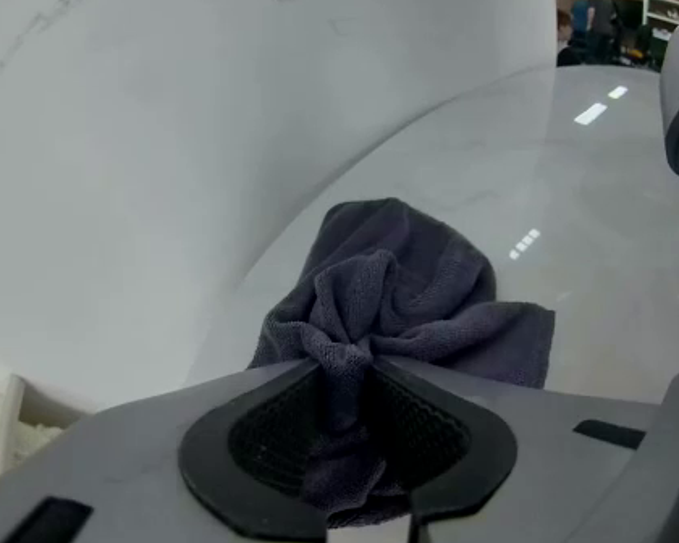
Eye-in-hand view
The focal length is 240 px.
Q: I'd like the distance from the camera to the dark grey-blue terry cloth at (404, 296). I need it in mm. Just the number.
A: 121
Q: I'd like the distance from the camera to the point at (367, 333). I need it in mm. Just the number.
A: 113
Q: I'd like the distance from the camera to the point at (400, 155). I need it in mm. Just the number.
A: 244
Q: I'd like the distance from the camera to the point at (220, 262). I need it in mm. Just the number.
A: 284
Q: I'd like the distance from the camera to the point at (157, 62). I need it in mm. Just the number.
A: 126
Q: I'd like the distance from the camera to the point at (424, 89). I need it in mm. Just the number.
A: 253
